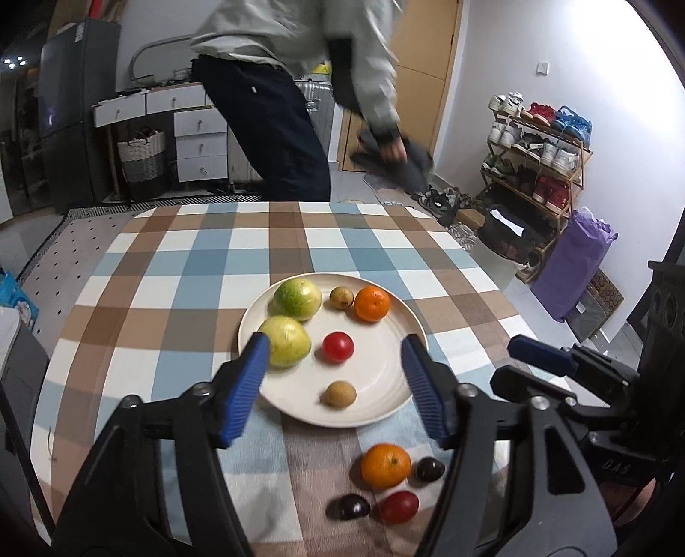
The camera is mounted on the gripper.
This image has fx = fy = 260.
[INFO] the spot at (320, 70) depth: 52.7 inches
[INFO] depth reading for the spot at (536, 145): 39.2 inches
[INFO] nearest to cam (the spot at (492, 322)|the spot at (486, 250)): the spot at (492, 322)
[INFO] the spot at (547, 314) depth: 42.0 inches
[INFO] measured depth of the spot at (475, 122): 68.1 inches
